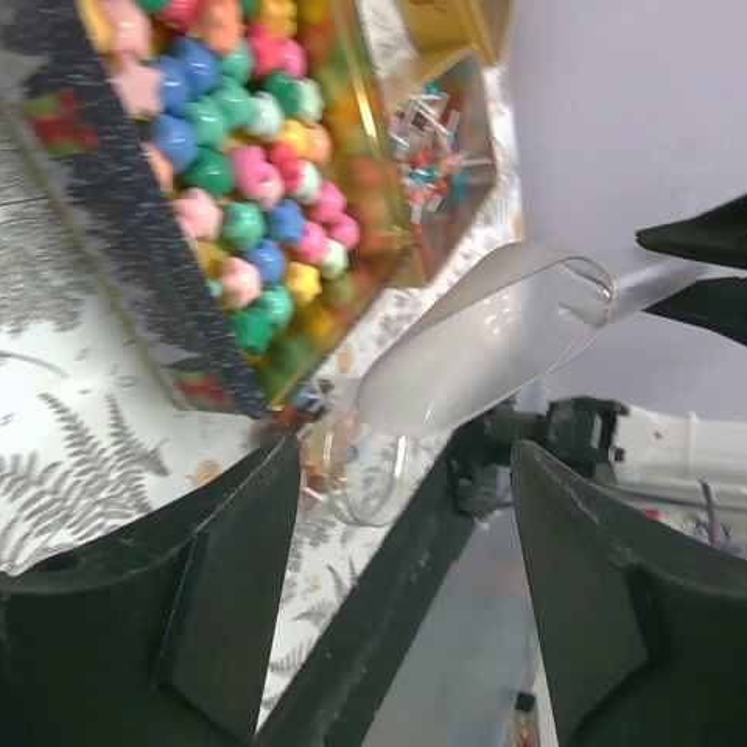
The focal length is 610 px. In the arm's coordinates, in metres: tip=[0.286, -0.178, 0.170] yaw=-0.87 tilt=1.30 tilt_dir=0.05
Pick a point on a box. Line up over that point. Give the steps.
Box: pixel (441, 24)
Spot straight below the gripper: (13, 428)
Error right in the image ≈ 0.289 m
Error up in the image ≈ 0.284 m
Image right, in the arm's axes = (cos(yaw), sin(yaw)) = (cos(-0.87), sin(-0.87)) = (0.645, -0.764)
Image up, in the arm's axes = (-sin(yaw), cos(yaw)) = (0.764, 0.645)
Move = error right · image right + error up · image up = 0.289 · (0.645, -0.764) + 0.284 · (0.764, 0.645) = (0.403, -0.038) m
Goal = tip + move = (0.286, -0.178) + (0.403, -0.038) = (0.689, -0.216) m
Length of the move = √(0.403² + (-0.038)²) = 0.405 m
Lined up before the move (within 0.02 m)? 0.405 ≥ 0.02, so no
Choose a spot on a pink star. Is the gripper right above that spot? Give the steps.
Pink star: pixel (136, 81)
Spot straight below the gripper: (13, 428)
Error right in the image ≈ 0.029 m
Error up in the image ≈ 0.130 m
Image right, in the arm's axes = (cos(yaw), sin(yaw)) = (cos(-0.87), sin(-0.87)) = (0.645, -0.764)
Image up, in the arm's axes = (-sin(yaw), cos(yaw)) = (0.764, 0.645)
Move = error right · image right + error up · image up = 0.029 · (0.645, -0.764) + 0.130 · (0.764, 0.645) = (0.118, 0.062) m
Goal = tip + move = (0.286, -0.178) + (0.118, 0.062) = (0.404, -0.116) m
Length of the move = √(0.118² + 0.062²) = 0.133 m
Lined up (within 0.02 m)? 0.133 ≥ 0.02, so no
